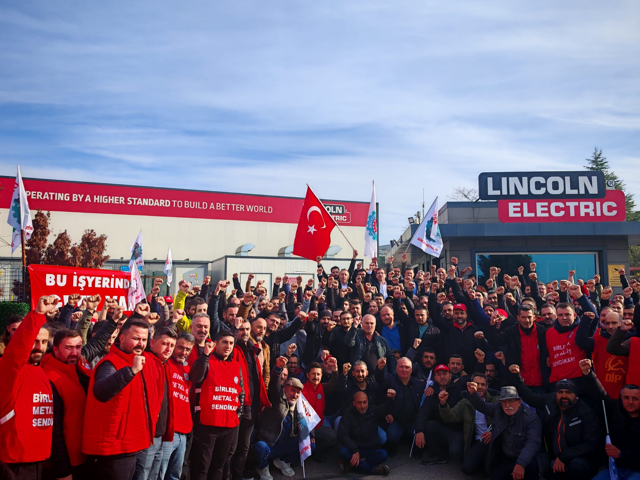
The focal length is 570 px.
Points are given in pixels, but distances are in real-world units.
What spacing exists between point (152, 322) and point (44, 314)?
1.83m

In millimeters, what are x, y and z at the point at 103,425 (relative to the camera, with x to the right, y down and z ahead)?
(-1642, 1409, 4334)

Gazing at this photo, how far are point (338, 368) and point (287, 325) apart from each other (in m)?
1.13

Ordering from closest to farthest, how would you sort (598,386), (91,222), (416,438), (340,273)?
(598,386), (416,438), (340,273), (91,222)

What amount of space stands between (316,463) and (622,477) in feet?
12.0

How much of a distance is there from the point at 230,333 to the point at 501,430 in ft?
11.1

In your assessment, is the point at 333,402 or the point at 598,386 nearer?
the point at 598,386

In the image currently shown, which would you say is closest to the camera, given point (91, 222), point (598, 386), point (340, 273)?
point (598, 386)

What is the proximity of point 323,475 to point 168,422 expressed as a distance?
9.12ft

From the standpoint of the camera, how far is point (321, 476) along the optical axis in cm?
700

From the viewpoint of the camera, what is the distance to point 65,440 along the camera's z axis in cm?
451

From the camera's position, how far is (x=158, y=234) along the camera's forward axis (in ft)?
93.5

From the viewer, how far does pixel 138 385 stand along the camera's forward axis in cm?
454

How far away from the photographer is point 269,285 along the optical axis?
24017 mm

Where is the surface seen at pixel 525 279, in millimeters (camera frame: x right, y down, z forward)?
(5952, 1145, 16290)

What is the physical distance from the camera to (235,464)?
6560 mm

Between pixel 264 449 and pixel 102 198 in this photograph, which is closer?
pixel 264 449

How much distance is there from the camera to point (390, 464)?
24.2ft

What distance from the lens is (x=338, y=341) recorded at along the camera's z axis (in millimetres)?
8340

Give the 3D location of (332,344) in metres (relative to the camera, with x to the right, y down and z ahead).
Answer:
(0.18, 1.55, 8.39)

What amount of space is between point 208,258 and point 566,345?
23.9m

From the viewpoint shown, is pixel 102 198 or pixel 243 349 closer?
pixel 243 349

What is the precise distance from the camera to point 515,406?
6561 mm
